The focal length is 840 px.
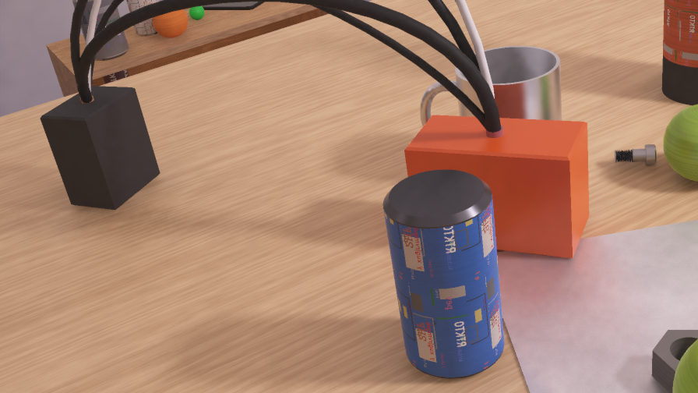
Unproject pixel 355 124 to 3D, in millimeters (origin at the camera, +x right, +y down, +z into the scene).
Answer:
(7, -78, 914)

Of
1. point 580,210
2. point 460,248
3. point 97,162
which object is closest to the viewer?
point 460,248

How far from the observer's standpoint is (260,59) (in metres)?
1.148

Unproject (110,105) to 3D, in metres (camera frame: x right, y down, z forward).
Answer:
(-0.226, -0.086, 0.800)

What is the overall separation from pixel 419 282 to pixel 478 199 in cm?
6.2

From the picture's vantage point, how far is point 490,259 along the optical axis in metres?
0.511

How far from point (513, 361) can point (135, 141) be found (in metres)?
0.459

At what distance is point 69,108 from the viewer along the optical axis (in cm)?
80.2

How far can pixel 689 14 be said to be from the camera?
2.590ft

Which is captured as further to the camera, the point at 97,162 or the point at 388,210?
the point at 97,162

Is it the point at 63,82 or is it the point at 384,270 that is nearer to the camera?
the point at 384,270

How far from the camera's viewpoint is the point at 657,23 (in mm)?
1036

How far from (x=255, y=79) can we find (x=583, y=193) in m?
0.546

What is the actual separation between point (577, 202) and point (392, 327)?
169 millimetres

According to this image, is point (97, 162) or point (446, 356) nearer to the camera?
point (446, 356)

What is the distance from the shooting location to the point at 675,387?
44.7 cm

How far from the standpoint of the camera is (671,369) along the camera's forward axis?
49.2cm

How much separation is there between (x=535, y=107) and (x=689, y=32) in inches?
8.08

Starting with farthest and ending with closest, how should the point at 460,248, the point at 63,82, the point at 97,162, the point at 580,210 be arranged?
the point at 63,82 > the point at 97,162 > the point at 580,210 > the point at 460,248

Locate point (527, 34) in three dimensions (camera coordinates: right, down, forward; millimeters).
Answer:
(227, -205, 1072)

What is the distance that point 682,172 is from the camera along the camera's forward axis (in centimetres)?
69.2

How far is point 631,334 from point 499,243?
0.440 feet

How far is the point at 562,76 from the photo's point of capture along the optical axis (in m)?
0.939
